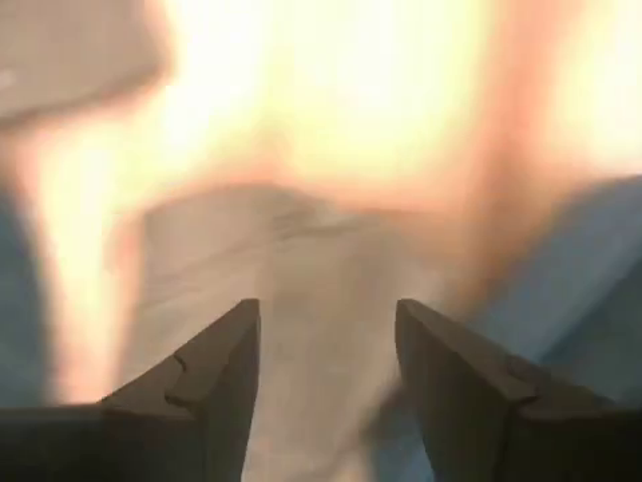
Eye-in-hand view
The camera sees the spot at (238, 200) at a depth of 23 centimeters.
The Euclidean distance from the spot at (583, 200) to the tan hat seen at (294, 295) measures 17 centimeters.
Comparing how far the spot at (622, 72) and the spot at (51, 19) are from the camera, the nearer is the spot at (51, 19).
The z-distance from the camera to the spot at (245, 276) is 24 centimeters.
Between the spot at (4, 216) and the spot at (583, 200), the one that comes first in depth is the spot at (4, 216).
